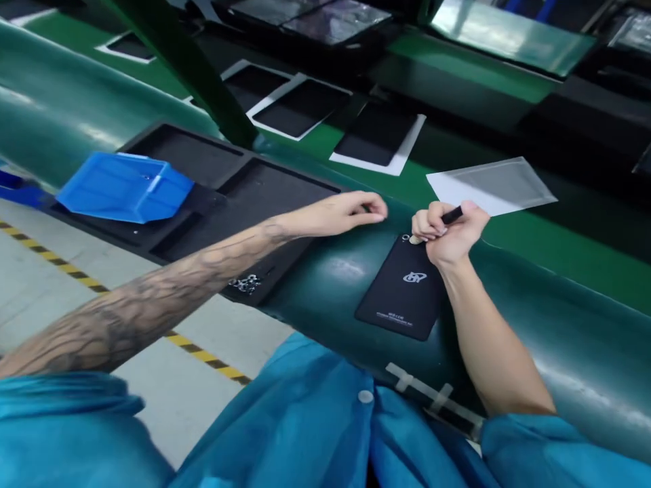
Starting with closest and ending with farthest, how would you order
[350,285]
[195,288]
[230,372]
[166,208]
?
[195,288], [350,285], [166,208], [230,372]

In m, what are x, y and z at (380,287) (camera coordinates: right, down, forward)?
(0.091, 0.096, 0.345)

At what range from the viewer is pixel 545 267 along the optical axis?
29.5cm

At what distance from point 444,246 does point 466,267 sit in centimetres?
4.7

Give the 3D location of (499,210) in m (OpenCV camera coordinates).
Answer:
(0.335, -0.089, 0.348)

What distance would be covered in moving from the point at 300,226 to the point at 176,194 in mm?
302

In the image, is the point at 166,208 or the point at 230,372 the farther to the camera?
the point at 230,372

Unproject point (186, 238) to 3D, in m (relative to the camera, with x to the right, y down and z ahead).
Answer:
(-0.236, -0.012, 0.440)

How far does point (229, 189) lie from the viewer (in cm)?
44.3

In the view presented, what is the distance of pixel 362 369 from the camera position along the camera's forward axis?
0.33 metres

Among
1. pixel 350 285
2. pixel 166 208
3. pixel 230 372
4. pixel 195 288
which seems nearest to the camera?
pixel 195 288

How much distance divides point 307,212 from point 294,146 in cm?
31.3

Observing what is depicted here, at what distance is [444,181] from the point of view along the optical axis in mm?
385

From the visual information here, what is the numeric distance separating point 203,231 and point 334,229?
0.28 m

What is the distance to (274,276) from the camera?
361 millimetres

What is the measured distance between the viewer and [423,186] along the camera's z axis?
38.9 cm

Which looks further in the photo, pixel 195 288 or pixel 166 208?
pixel 166 208

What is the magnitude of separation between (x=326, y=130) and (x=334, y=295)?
0.46 metres

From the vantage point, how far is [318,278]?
14.79 inches

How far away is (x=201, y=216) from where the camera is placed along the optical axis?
43.8 centimetres

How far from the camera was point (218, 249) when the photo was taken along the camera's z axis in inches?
9.52

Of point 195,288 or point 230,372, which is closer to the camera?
point 195,288

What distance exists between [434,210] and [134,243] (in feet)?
1.57
